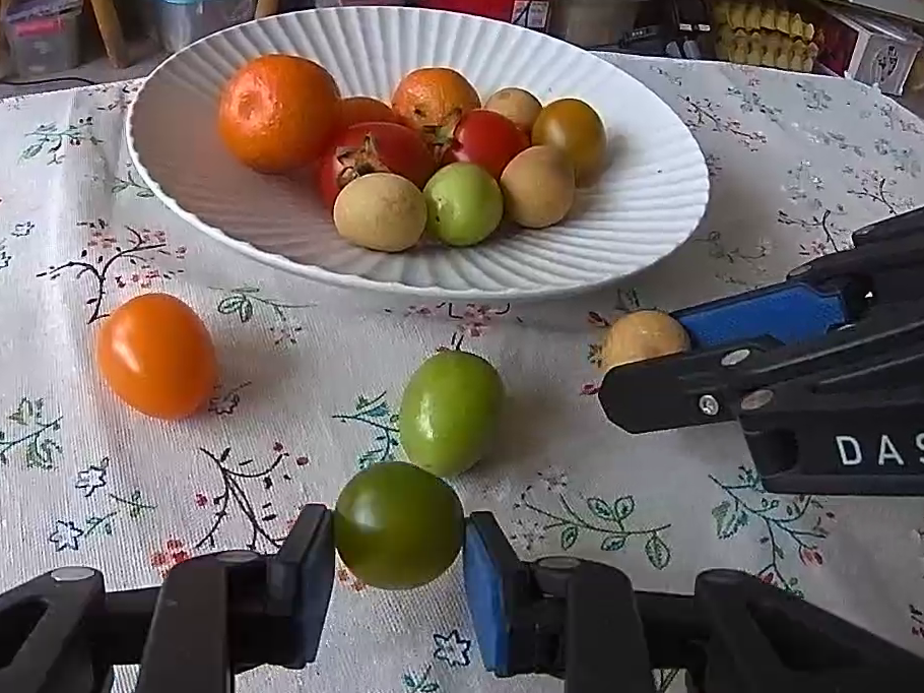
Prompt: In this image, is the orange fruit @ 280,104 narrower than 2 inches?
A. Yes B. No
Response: A

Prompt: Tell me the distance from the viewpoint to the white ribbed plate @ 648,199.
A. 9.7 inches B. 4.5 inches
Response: A

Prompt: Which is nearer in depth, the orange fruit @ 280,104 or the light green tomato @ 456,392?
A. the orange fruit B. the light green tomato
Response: B

